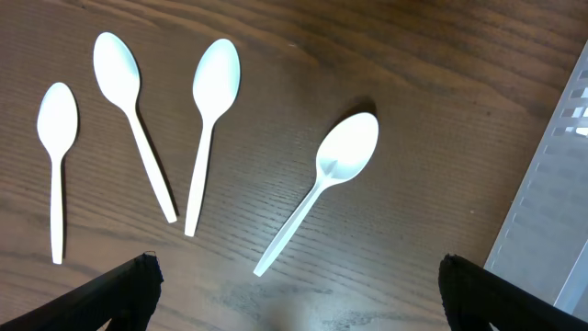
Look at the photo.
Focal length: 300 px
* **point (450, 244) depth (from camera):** 243 millimeters
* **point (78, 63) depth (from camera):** 253 millimeters
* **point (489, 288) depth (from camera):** 70 millimeters
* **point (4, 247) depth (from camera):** 291 millimeters
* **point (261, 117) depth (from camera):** 243 millimeters
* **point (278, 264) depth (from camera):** 262 millimeters
